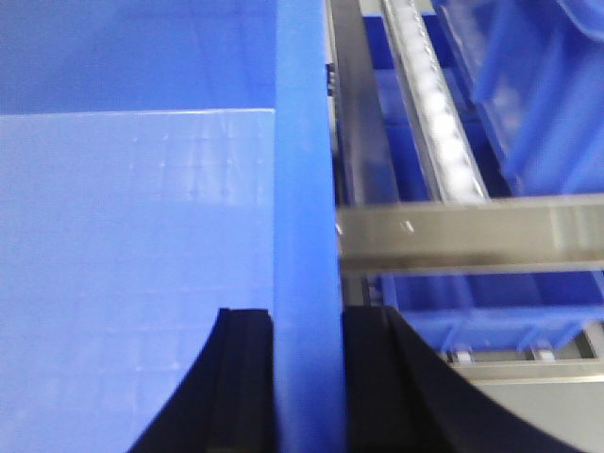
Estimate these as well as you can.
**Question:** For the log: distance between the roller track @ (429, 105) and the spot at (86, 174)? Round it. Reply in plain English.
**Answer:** Estimated: 0.33 m.

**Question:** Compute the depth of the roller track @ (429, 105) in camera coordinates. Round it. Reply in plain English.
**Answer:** Roughly 0.48 m from the viewpoint.

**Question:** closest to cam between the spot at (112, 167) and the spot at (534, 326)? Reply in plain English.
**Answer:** The spot at (112, 167) sits closer.

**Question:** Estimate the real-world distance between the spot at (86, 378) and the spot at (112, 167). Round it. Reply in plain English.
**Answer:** Close to 0.13 m.

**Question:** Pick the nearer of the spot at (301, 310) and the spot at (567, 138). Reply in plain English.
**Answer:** The spot at (301, 310), it seems.

